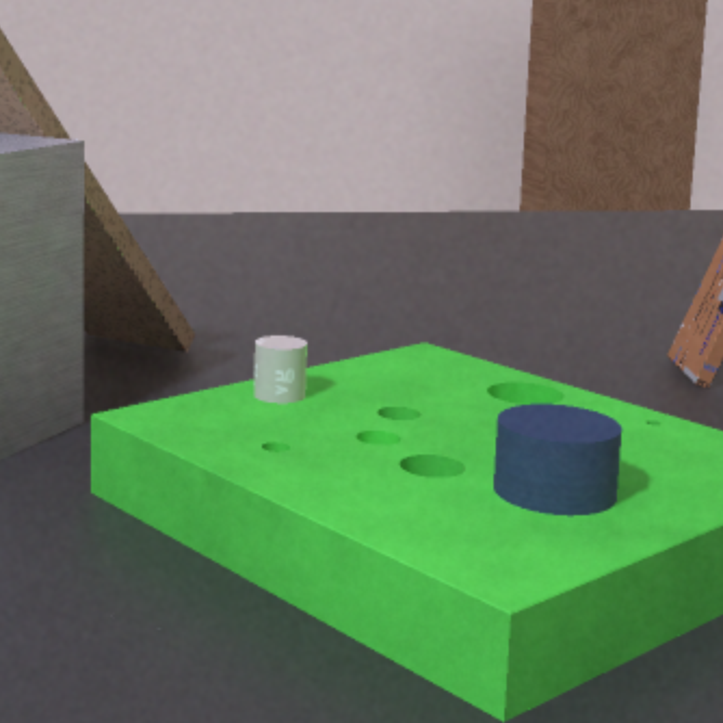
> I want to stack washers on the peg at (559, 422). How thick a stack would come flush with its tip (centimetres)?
2.3
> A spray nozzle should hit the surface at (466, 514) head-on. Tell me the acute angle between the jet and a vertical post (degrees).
0
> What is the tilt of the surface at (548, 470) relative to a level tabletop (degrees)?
90
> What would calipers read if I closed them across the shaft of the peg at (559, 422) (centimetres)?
3.8
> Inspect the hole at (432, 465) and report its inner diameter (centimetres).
2.2
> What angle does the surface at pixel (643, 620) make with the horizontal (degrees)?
90
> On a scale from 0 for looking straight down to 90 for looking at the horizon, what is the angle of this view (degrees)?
74
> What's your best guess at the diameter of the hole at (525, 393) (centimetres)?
3.0
